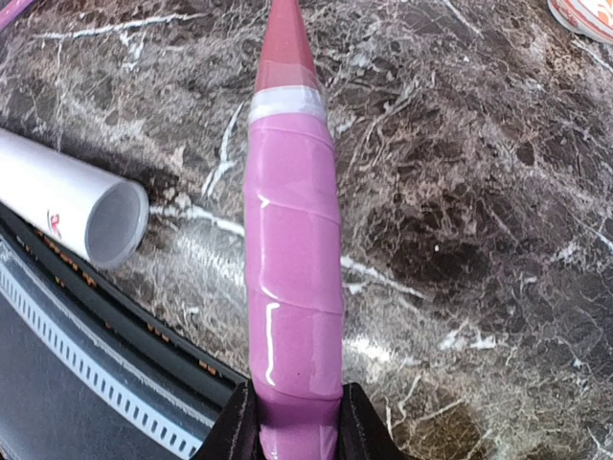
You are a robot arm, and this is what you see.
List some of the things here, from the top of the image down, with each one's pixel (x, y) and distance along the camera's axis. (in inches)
- white cylinder: [101, 216], 7.5 in
- black curved tray: [78, 349], 10.4 in

